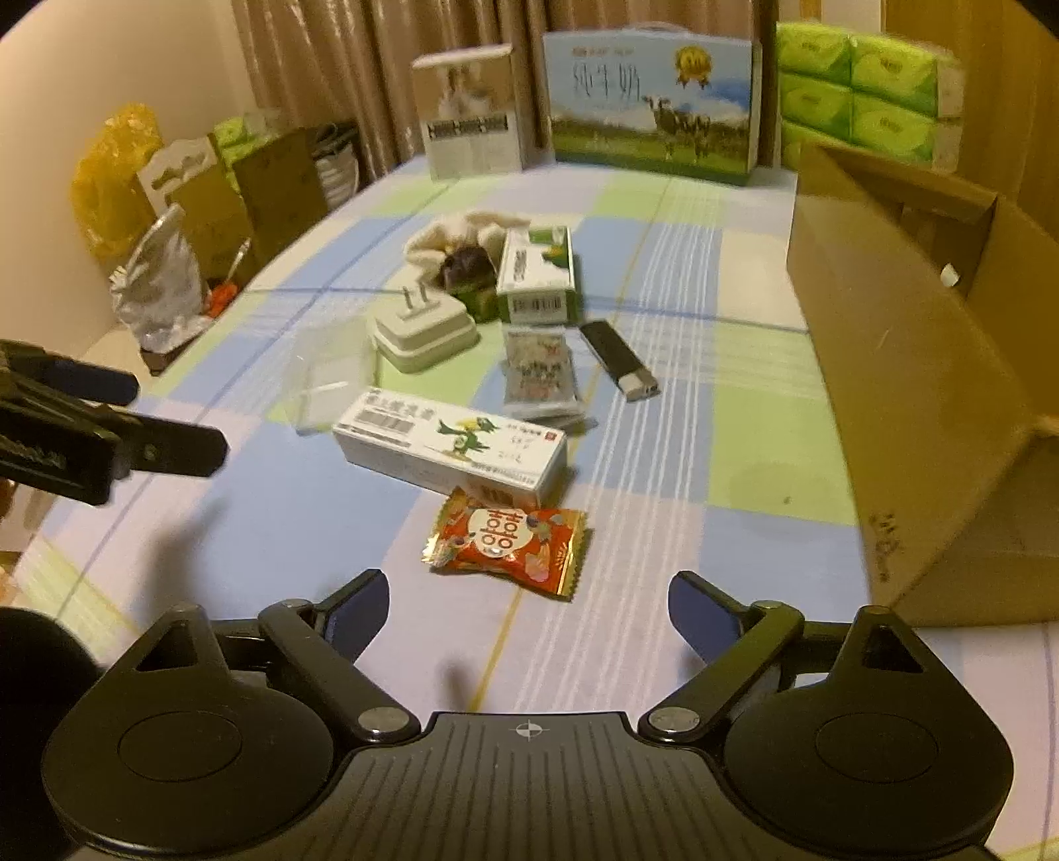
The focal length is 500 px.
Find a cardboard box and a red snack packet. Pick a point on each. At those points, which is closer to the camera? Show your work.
Cardboard box: pixel (428, 444), depth ≈ 24.6 cm
Red snack packet: pixel (535, 548), depth ≈ 21.4 cm
Depths: 21.4 < 24.6
Answer: red snack packet
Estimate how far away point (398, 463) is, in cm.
25.6
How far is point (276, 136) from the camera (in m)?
1.046
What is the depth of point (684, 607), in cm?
11.7
